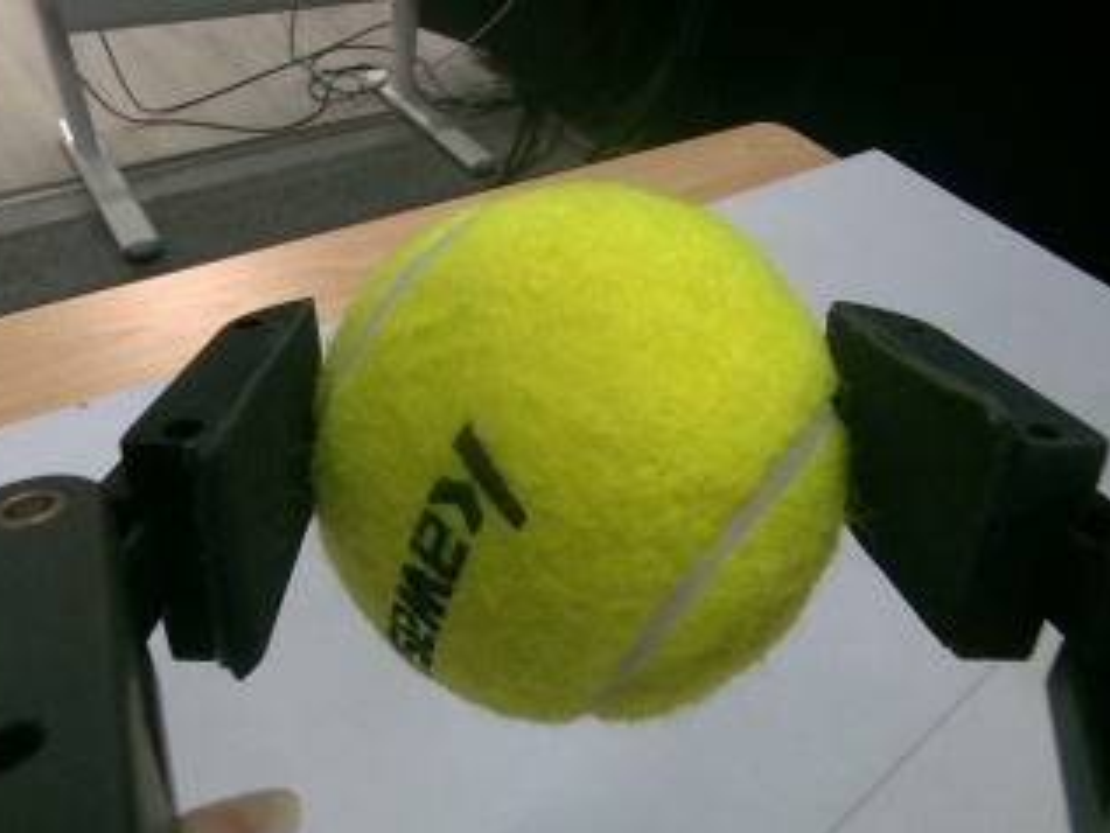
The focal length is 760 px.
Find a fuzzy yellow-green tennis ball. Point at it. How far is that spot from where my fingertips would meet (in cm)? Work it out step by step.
Where the fingertips would meet: pixel (554, 387), depth ~ 10.8 cm
Fuzzy yellow-green tennis ball: pixel (579, 442), depth ~ 6.1 cm
Ahead = object depth - fingertip depth = 6.1 - 10.8 = -4.7 cm
Right of the fingertips ~ 0.0 cm
Down from the fingertips ~ 0.6 cm
Total distance = sqrt(ahead**2 + right**2 + down**2) = sqrt((-4.7)**2 + 0.0**2 + 0.6**2) = 4.7 cm
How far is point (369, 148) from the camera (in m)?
1.916
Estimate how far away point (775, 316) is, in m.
0.071
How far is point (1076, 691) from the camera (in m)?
0.068
